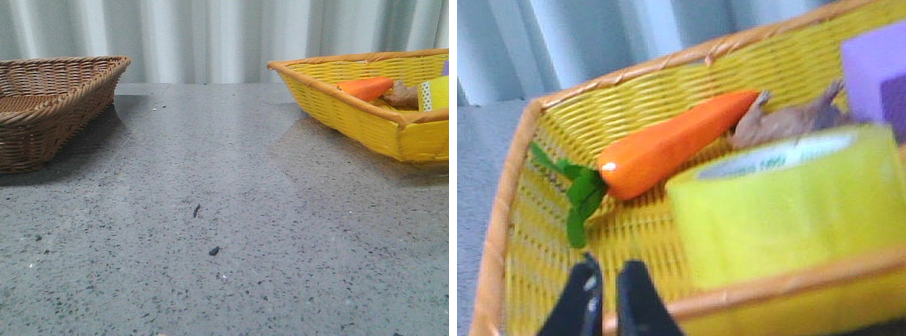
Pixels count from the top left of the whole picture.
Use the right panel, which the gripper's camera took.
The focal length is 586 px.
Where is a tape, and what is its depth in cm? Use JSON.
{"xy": [794, 203], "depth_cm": 24.1}
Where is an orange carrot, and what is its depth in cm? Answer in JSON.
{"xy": [679, 144], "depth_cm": 41.7}
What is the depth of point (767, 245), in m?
0.24
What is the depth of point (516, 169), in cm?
39.1
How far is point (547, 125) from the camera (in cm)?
47.7
